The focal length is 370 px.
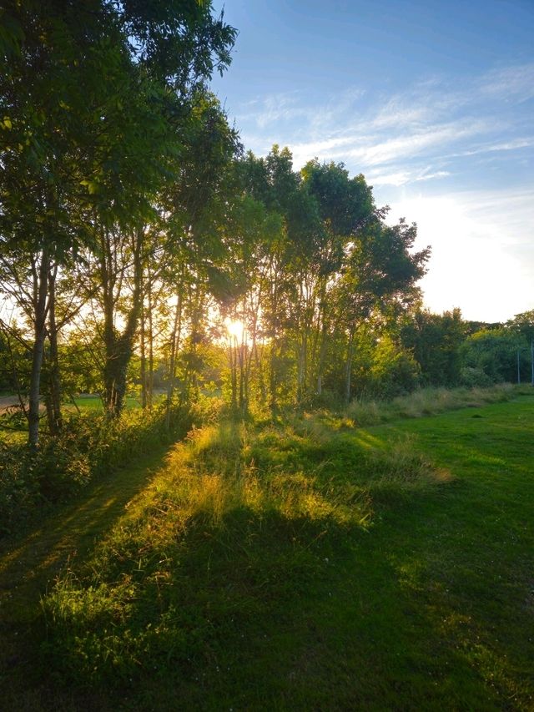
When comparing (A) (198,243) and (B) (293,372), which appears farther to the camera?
(B) (293,372)

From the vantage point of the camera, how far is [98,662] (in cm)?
295

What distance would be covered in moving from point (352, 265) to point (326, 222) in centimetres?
342

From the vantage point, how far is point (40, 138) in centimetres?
363

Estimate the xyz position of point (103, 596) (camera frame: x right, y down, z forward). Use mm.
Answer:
(-1570, 2312, 3551)

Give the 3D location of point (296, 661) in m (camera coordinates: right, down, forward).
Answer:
(0.25, 2.53, 3.05)

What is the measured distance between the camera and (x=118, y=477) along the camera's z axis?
801 centimetres

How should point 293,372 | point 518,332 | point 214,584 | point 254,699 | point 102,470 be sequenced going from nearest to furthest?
point 254,699 → point 214,584 → point 102,470 → point 293,372 → point 518,332

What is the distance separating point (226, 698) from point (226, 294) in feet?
38.8

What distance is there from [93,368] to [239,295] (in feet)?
21.9

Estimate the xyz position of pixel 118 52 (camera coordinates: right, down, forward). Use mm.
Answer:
(-1612, -3305, 4016)

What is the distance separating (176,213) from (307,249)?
984 cm

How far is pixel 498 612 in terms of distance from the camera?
3.62 m

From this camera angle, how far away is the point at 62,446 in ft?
22.9

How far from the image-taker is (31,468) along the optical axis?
576 centimetres

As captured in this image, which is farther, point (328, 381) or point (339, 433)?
point (328, 381)

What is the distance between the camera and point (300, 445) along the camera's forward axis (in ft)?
32.1

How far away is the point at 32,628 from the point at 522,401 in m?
30.8

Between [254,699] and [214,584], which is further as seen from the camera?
[214,584]

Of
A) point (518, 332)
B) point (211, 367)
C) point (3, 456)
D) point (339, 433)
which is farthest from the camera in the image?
point (518, 332)

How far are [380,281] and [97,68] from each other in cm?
2109

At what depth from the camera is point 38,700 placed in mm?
2703

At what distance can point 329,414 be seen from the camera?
17.1 metres
